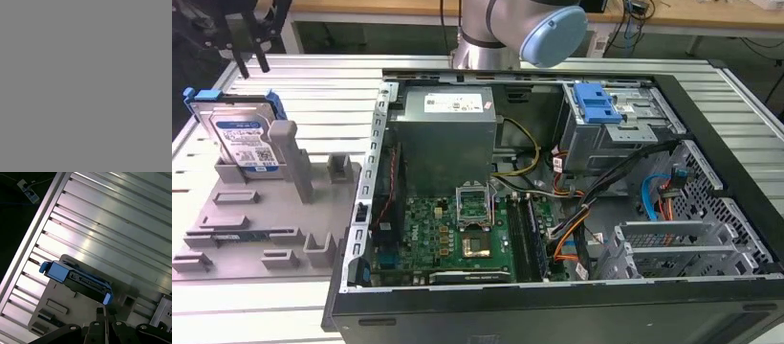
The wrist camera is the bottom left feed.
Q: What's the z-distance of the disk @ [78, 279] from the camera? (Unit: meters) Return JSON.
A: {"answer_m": 0.213}
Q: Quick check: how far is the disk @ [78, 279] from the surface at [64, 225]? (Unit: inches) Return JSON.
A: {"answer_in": 8.4}
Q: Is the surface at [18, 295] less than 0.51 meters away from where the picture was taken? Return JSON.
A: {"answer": true}
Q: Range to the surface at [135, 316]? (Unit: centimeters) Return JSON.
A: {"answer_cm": 35.0}
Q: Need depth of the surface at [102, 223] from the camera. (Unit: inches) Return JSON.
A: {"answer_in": 14.7}
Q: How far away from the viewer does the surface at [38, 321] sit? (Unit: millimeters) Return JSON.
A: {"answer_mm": 360}
